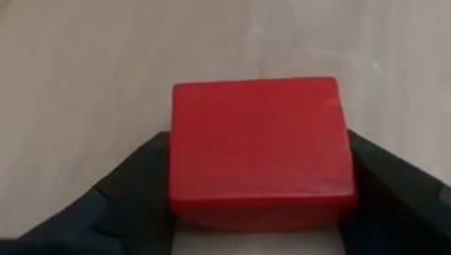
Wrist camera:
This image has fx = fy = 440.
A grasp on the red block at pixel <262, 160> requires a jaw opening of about 0.037 meters.
